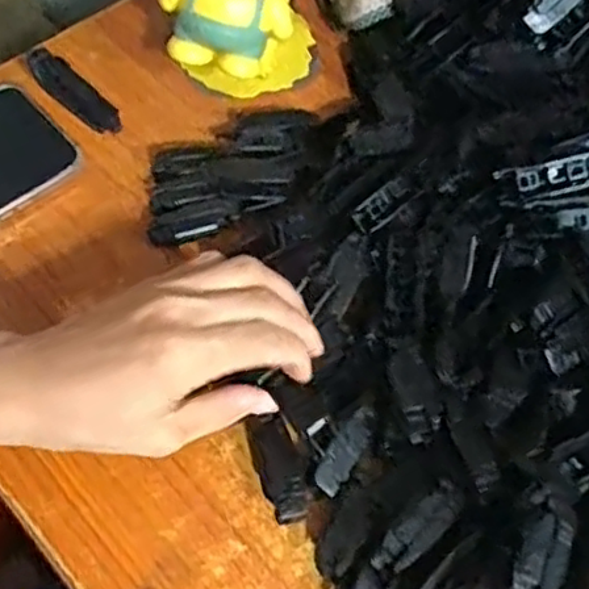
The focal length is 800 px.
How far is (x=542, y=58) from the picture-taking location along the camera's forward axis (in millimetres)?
435

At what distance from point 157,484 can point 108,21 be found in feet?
1.012

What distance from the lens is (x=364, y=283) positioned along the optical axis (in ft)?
1.375

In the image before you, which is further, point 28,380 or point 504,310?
point 504,310

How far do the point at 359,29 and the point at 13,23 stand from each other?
35.2 cm

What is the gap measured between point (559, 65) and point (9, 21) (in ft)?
1.571

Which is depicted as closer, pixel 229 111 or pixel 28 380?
pixel 28 380

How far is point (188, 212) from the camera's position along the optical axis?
433 mm

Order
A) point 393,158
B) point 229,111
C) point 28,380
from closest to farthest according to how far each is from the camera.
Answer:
point 28,380 → point 393,158 → point 229,111

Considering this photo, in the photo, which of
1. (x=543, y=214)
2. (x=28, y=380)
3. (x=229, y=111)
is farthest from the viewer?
(x=229, y=111)

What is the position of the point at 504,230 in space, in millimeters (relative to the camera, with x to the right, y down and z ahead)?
(98, -31, 404)

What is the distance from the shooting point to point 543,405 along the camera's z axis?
1.216ft

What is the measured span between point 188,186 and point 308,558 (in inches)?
7.94

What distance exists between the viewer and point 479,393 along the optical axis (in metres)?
0.380

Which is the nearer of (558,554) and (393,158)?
(558,554)

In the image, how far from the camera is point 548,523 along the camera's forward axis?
33.8 centimetres

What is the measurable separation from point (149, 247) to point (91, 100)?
0.113 metres

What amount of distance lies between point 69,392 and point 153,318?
4.4 centimetres

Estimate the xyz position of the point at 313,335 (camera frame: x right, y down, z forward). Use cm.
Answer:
(0.7, 1.8, 36.6)

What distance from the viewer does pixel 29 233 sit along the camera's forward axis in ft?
1.404

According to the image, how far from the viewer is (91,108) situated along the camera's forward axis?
473mm

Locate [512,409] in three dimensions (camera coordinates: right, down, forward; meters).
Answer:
(0.093, 0.050, 0.374)

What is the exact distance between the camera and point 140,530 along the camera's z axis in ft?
1.179
